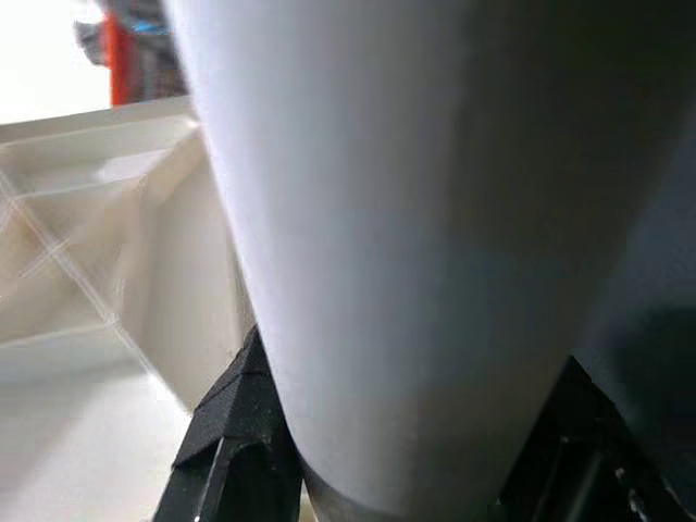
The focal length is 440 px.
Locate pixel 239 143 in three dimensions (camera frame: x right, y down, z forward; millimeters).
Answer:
(-15, -15, 61)

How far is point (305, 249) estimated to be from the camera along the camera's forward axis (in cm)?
6.4

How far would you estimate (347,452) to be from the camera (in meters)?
0.060

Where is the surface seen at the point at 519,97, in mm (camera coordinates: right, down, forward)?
(18, -17, 47)

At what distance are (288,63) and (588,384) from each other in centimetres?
6.7

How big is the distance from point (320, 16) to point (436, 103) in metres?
0.015

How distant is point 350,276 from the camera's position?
6.4 centimetres

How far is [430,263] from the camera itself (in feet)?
0.186

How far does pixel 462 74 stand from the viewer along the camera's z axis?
0.151ft

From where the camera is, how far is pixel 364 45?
4.6 centimetres

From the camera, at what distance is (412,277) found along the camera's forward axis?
58mm

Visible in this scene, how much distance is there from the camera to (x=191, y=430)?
0.216ft
